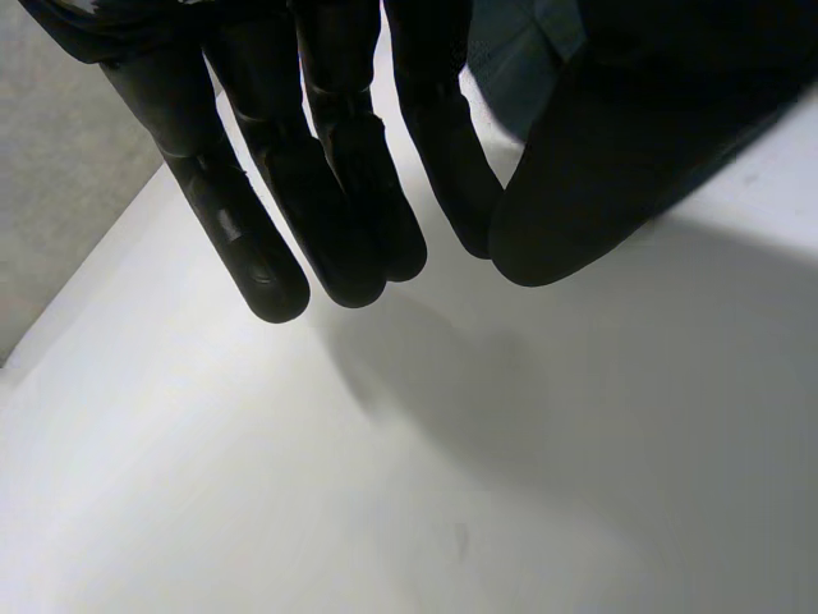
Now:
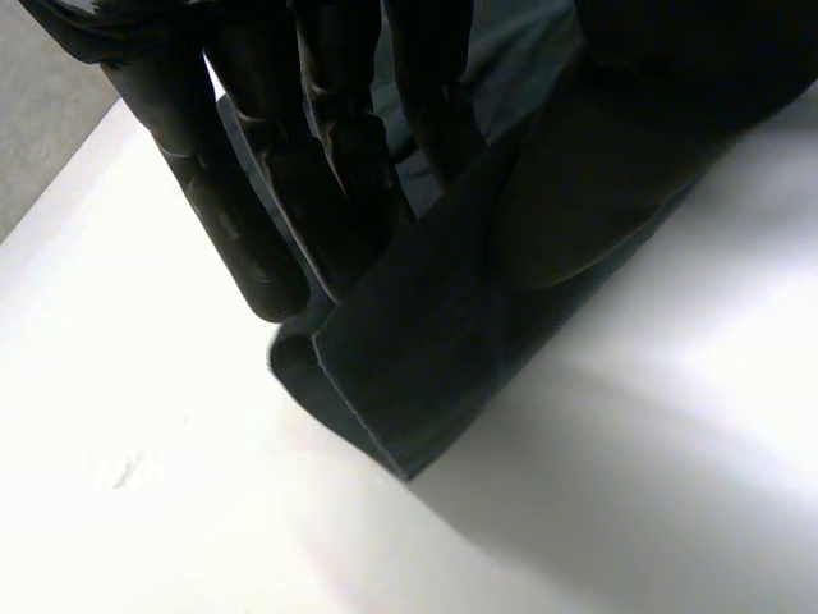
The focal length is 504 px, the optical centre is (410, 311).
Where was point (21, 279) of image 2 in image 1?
[172, 208]
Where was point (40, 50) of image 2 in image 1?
out of view
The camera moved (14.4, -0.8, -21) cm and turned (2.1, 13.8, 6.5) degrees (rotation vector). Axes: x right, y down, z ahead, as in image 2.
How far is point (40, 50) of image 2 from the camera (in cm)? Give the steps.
Same point in image 1: out of view, so can't triangulate
Estimated depth ~ 65.6 cm
